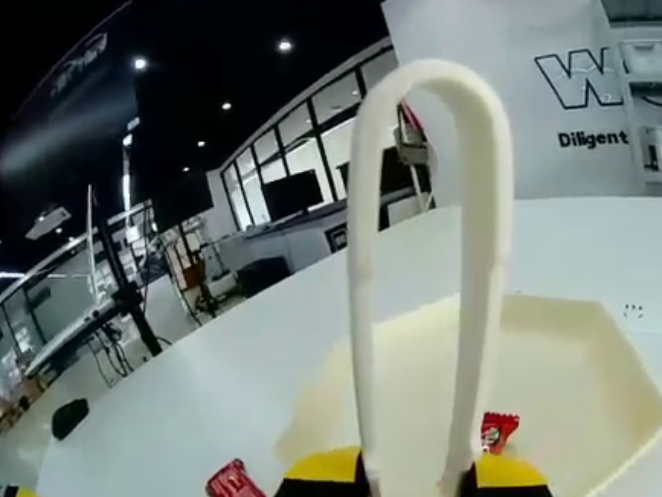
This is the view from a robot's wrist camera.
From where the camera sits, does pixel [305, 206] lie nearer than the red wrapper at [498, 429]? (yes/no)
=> No.
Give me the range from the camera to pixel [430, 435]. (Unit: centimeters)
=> I'd estimate 15.1 centimeters.
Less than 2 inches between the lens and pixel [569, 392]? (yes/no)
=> No.
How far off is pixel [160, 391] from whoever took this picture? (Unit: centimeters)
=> The depth is 35.5 centimeters.
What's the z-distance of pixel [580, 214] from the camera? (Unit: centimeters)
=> 48.4 centimeters or so.
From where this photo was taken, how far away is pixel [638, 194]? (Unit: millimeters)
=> Looks like 1452 millimeters.
